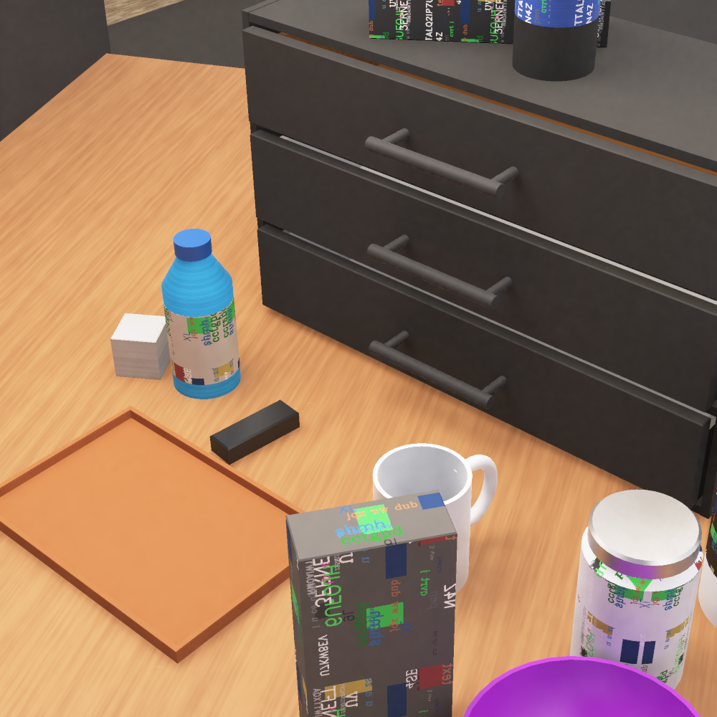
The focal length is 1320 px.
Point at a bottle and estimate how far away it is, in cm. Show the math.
Pixel: (200, 319)
Endpoints: (190, 228), (210, 398)
Apparent size = sqrt((210 - 190)^2 + (398 - 228)^2) = 171 px
True size: about 14.6 cm
Distance = focal length * true size / apparent size = 1320 * 14.6 / 171 = 112.7 cm
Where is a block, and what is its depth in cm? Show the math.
Pixel: (254, 431)
Endpoints: (214, 453), (295, 410)
Apparent size = sqrt((295 - 214)^2 + (453 - 410)^2) = 92 px
True size: about 7.4 cm
Distance = focal length * true size / apparent size = 1320 * 7.4 / 92 = 106.2 cm
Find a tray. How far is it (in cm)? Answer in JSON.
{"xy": [151, 529], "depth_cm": 97.8}
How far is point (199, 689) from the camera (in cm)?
85.7
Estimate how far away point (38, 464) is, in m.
1.029
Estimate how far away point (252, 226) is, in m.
1.351
